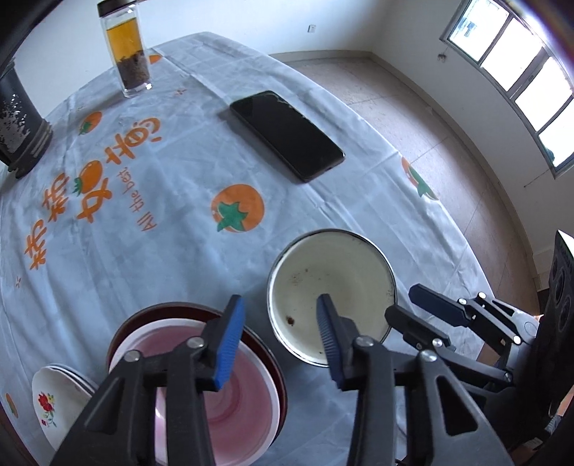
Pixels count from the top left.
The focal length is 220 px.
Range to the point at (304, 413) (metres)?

about 0.161 m

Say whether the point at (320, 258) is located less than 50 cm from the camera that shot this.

yes

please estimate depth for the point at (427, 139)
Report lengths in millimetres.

about 1630 mm

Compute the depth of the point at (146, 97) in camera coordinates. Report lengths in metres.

about 0.256 m

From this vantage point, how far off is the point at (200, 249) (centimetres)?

about 19.6 cm

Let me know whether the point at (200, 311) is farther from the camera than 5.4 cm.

yes

